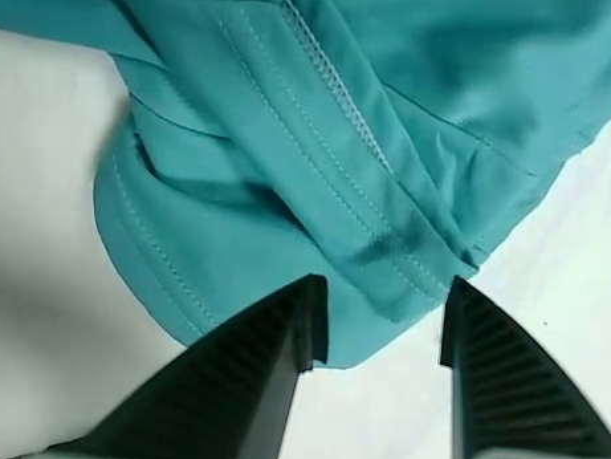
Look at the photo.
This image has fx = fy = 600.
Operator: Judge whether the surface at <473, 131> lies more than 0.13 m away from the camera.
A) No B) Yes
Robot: B
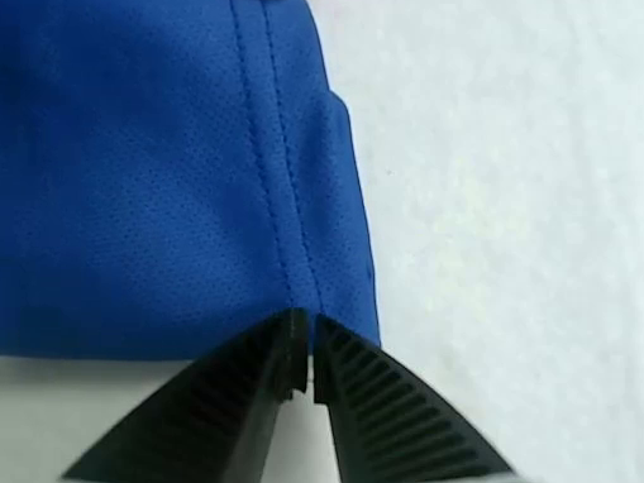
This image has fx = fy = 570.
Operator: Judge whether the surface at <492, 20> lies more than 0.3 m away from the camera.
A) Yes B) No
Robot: B
